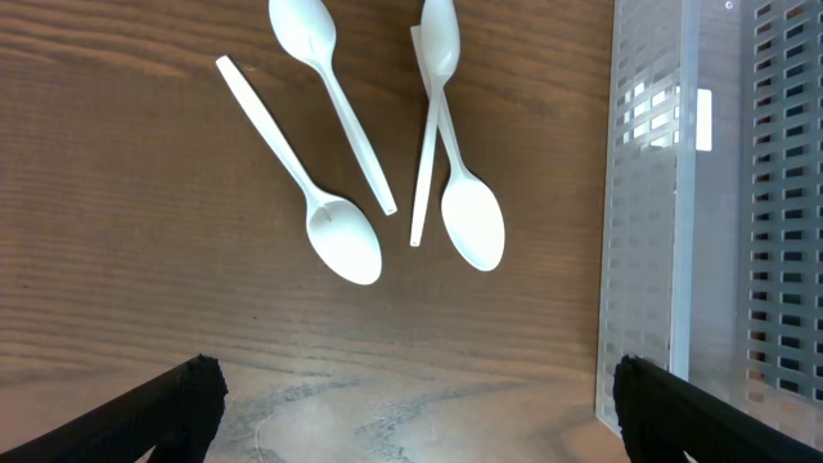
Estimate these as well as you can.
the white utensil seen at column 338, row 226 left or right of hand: Left.
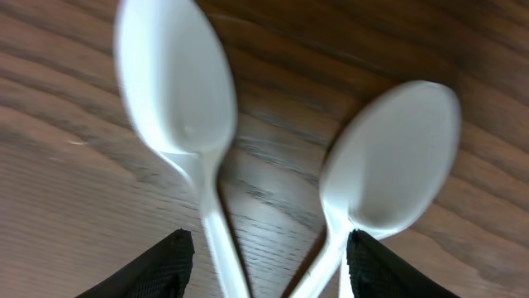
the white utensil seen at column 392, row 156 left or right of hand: Right.
